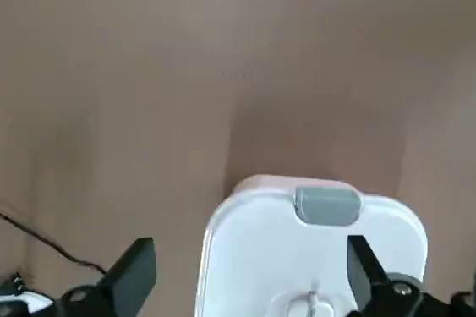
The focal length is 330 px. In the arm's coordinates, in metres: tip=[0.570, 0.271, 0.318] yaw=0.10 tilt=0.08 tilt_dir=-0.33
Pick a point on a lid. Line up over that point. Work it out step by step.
Lid: at (270, 258)
Where the gripper would land: (250, 129)
Offset right in the picture ≈ 0.017 m
Offset up in the picture ≈ -0.102 m
Picture right, in the arm's axes = (cos(yaw), sin(yaw)) = (cos(0.10), sin(0.10)) = (0.995, 0.100)
Picture up, in the arm's axes = (-sin(yaw), cos(yaw)) = (-0.100, 0.995)
Move = offset right · picture right + offset up · picture up = 0.017 · (0.995, 0.100) + (-0.102) · (-0.100, 0.995) = (0.027, -0.100) m
New position = tip + move = (0.570, 0.271) + (0.027, -0.100) = (0.597, 0.171) m
Distance to move = √(0.027² + (-0.100)²) = 0.104 m
Lined up before the move (within 0.02 m)? 0.104 ≥ 0.02, so no
